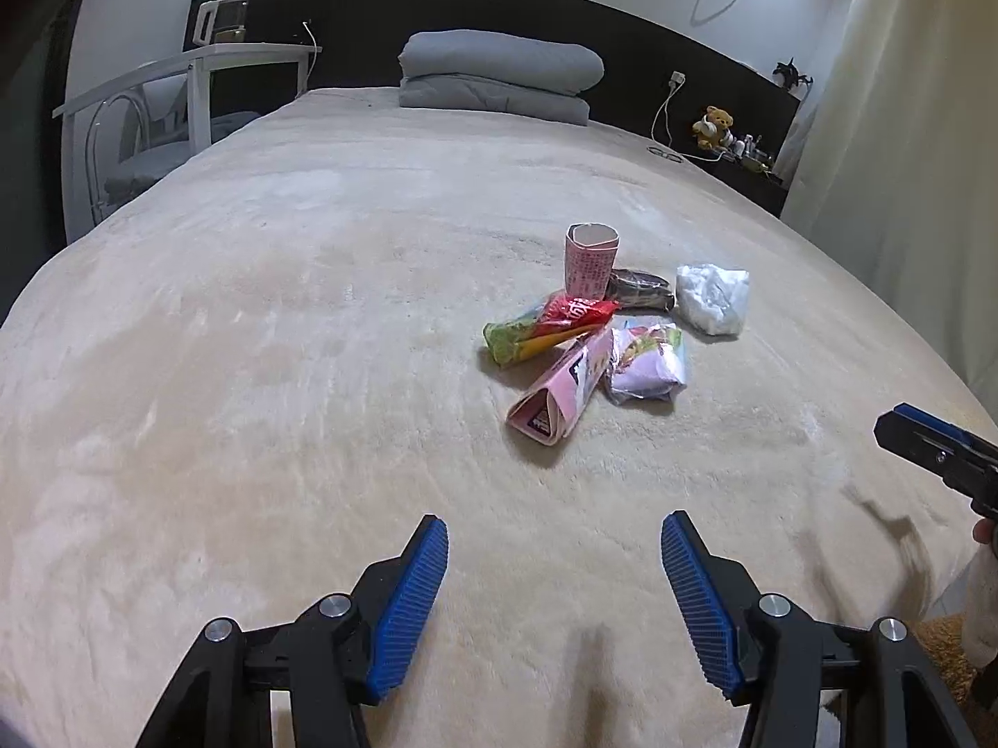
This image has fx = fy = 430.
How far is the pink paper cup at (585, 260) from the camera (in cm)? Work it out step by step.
Physical span ~ 3.1 cm
Endpoints: (563, 259), (613, 263)
Span in pixels = sqrt((613 - 563)**2 + (263 - 259)**2) = 50 px
Distance from the camera = focal length * physical span / span in pixels = 430 * 3.1 / 50 = 26.7 cm
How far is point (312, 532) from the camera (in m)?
0.143
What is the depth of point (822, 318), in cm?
47.6
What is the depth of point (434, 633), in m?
0.136
